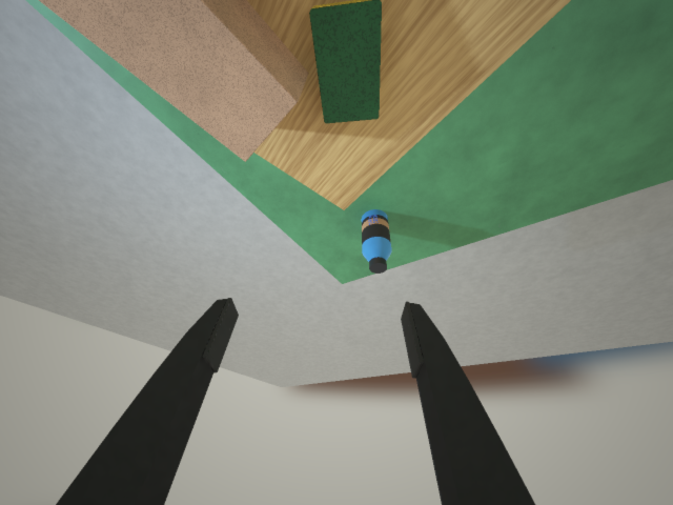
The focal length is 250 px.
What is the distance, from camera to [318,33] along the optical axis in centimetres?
27.1

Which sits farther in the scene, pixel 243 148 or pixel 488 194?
pixel 488 194

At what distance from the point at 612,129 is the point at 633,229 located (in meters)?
2.056

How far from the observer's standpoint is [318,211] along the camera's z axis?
0.500 meters

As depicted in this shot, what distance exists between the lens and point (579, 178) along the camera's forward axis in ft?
1.371

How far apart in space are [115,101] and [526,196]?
1.705 metres

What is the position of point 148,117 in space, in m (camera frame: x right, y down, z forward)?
(-0.933, -0.672, 1.260)

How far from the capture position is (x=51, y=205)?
1.749 meters

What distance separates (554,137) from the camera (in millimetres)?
370

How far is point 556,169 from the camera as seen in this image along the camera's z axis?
0.408 metres

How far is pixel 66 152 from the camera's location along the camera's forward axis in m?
1.428

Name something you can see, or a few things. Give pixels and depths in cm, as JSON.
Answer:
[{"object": "box", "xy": [199, 60], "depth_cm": 23.7}, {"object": "bottle", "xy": [375, 240], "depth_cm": 43.6}, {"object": "sponge", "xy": [348, 58], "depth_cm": 28.7}]

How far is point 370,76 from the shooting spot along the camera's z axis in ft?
0.980

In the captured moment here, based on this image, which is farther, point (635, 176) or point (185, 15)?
point (635, 176)

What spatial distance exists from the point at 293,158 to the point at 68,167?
6.254 feet

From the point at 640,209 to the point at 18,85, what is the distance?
3.401 metres

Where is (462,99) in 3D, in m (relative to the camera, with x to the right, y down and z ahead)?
(0.167, -0.204, 0.337)

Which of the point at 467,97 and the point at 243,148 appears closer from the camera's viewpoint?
the point at 243,148
